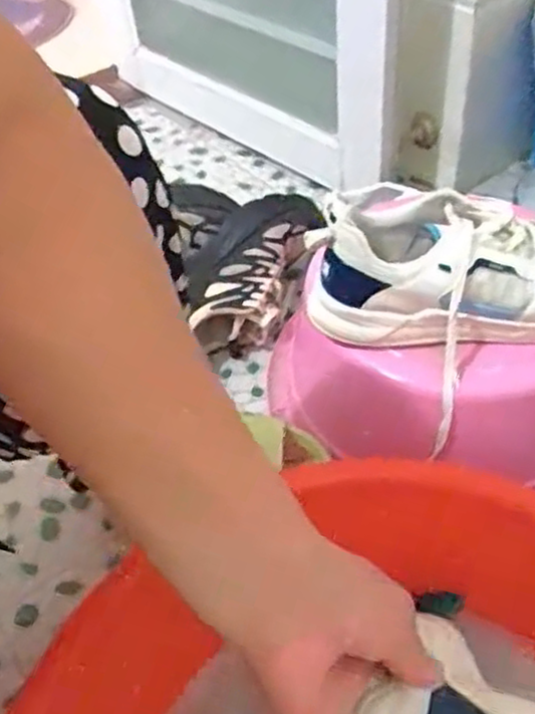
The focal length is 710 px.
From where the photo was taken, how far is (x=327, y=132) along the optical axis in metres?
1.040

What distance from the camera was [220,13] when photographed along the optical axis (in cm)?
110.4

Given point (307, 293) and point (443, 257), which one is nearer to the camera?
point (443, 257)

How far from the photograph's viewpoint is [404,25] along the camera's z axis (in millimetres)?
971

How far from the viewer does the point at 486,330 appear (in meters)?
0.616

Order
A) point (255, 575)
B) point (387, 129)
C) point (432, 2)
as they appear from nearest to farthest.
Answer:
point (255, 575), point (432, 2), point (387, 129)

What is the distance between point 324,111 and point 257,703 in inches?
31.13

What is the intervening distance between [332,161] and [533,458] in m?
0.569

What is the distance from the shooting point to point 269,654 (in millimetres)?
293

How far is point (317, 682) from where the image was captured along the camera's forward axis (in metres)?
0.299

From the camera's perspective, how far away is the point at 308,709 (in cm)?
30.2

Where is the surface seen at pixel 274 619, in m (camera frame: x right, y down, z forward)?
(0.003, 0.107, 0.290)

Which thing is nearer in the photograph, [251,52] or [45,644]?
[45,644]

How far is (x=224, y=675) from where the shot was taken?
58.6cm

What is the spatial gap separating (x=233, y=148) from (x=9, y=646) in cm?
84.6

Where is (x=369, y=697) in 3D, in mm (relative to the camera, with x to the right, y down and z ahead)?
(48, 159, 330)

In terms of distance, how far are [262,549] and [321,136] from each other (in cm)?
87.6

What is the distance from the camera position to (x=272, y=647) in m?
0.292

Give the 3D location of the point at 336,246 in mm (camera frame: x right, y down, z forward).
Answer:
(58, -92, 589)

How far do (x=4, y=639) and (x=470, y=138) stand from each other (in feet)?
2.961

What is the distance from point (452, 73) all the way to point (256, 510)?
85.3 cm

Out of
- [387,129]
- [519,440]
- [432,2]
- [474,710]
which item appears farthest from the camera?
[387,129]

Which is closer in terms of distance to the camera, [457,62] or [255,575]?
[255,575]
